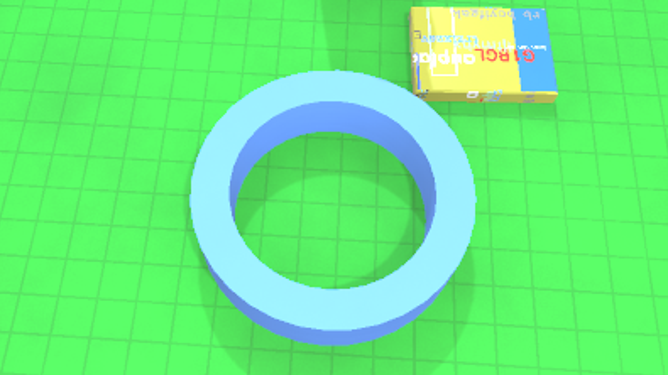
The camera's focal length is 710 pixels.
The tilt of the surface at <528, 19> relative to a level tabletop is 0°.
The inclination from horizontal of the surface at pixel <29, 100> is 0°.
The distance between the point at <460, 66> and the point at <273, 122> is 8.6 centimetres.
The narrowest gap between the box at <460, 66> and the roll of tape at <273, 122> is 1.1 centimetres.
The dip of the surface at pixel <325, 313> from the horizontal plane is 0°.
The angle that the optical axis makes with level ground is 65°.
